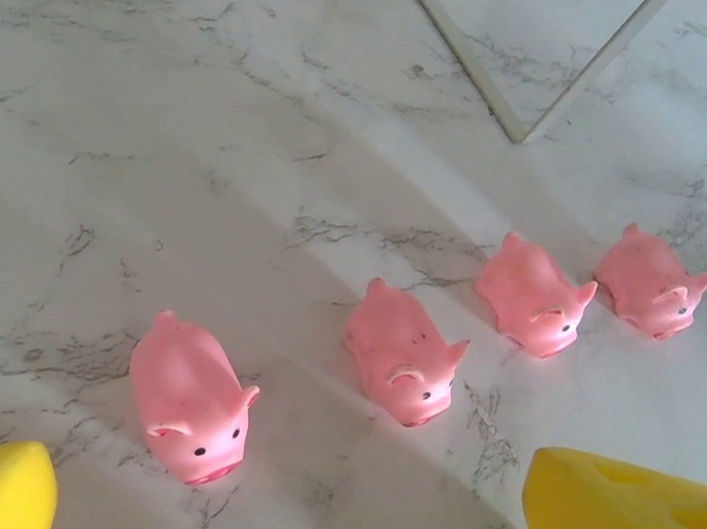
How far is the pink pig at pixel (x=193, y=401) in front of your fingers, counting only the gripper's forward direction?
Only counting the approach direction, the pink pig at pixel (x=193, y=401) is forward of the fingertip plane by 5 cm.
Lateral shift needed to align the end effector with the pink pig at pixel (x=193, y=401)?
The side offset from the fingertips to the pink pig at pixel (x=193, y=401) works out to 3 cm to the left.
